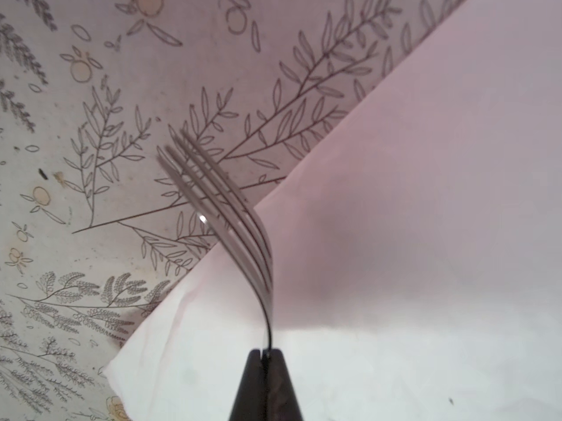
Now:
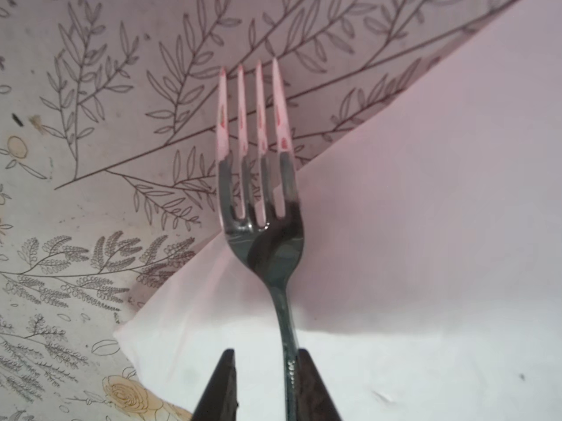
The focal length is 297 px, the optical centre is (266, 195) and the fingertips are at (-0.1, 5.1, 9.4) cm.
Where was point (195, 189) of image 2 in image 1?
[195, 244]
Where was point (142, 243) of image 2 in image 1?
[147, 285]
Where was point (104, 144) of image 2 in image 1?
[117, 201]
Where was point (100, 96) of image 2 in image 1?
[115, 162]
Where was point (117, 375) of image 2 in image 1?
[117, 397]
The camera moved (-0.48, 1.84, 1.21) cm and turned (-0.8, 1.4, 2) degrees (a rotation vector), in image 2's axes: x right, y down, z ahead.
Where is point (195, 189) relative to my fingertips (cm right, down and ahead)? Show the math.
In image 1: (195, 244)
Lens distortion: small
Corrected for the turn = (195, 244) rotated by (0.8, -1.4, -2) degrees = (189, 243)
Parallax in y = 243 - 189 = 54 px
Pixels from centre = 243 - 195 = 48 px
Depth = (focal length * move down - pixels from centre * move ahead) / parallax = (297 * 1.84 - 48 * 1.21) / 54 = (546.48 - 58.08) / 54 = 488.4 / 54 = 9.0 cm
Right of the camera = (x - centre x) * depth / focal length = (195 - 266) * 9.0 / 297 = -2.2 cm
Down from the camera = (y - centre y) * depth / focal length = (189 - 195) * 9.0 / 297 = -0.2 cm
Offset = (right, down, depth) - fingertips = (-2.2, -0.2, 9.0) - (-0.1, 5.1, 9.4) = (-2.1, -5.3, -0.4) cm
Would closing now pinch that exact spot? no
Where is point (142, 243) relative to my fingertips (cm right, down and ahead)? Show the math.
In image 1: (147, 285)
Lens distortion: small, but non-square pixels can throw off triangulation
Estimated depth ~ 11.2 cm
Right of the camera = (x - centre x) * depth / focal length = (142 - 266) * 11.2 / 297 = -4.7 cm
Down from the camera = (y - centre y) * depth / focal length = (243 - 195) * 11.2 / 297 = 1.8 cm
Offset = (right, down, depth) - fingertips = (-4.7, 1.8, 11.2) - (-0.1, 5.1, 9.4) = (-4.6, -3.3, 1.8) cm
Would closing now pinch that exact spot? no
